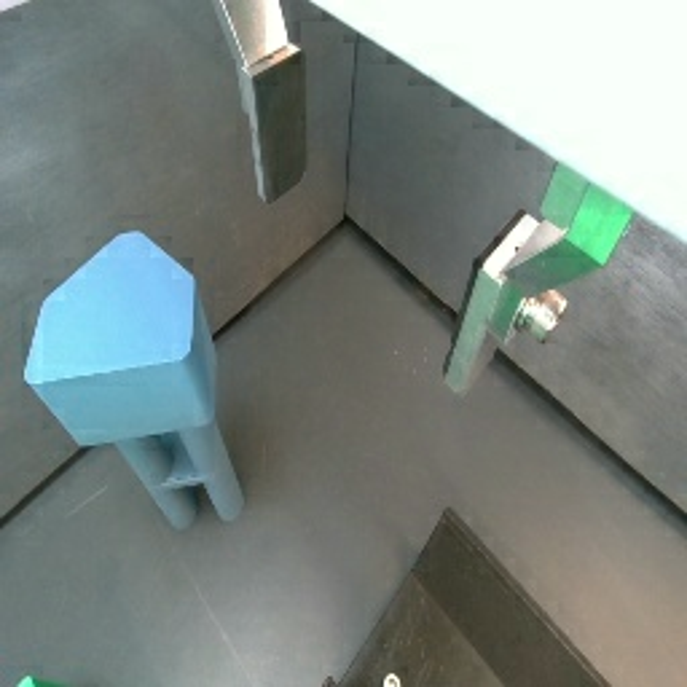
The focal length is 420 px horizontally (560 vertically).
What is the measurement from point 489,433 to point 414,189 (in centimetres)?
17.1

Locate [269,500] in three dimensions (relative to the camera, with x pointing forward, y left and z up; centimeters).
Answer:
(29.1, 4.6, -8.0)

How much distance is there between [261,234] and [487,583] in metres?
0.26

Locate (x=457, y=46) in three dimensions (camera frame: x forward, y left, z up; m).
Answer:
(0.071, -0.021, 0.038)

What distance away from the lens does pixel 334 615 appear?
0.26 metres

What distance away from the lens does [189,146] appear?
0.33 metres

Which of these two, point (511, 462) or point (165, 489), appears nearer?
point (165, 489)

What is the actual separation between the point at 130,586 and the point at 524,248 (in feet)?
0.90

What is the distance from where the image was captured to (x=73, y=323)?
0.17 m

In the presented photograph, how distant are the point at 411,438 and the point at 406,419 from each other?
0.040 feet

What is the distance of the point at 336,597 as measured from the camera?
26.3cm

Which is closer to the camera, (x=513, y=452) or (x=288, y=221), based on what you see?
(x=513, y=452)

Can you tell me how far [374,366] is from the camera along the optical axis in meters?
0.34

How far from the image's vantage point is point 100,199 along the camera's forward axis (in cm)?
30.1

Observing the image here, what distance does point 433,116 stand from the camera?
36.1 centimetres

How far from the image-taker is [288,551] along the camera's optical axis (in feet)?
0.90

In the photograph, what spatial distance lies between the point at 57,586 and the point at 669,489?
0.40m

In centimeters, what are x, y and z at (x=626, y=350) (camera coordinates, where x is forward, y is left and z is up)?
(28.9, -20.2, -0.2)

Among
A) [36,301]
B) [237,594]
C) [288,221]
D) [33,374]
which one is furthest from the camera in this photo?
[288,221]

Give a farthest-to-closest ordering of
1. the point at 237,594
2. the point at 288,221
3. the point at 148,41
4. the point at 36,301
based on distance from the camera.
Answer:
the point at 288,221
the point at 148,41
the point at 36,301
the point at 237,594

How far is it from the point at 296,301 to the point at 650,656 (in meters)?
0.30

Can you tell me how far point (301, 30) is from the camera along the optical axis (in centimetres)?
37.5

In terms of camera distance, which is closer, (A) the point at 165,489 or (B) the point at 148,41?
(A) the point at 165,489
